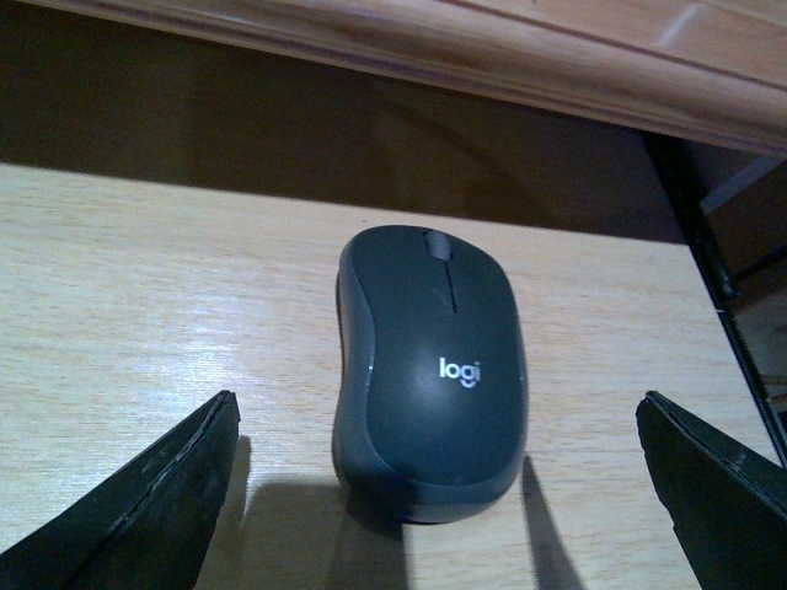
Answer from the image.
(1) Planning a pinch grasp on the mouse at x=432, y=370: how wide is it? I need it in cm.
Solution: I'd say 5.0 cm.
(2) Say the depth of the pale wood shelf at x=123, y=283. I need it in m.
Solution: It's about 0.143 m away.
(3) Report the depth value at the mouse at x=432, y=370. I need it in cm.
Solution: About 12.1 cm.
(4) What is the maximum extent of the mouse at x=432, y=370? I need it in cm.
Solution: Around 8.1 cm, longest side.
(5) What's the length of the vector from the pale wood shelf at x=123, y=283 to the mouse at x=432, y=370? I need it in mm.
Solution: Around 94 mm, point to point.
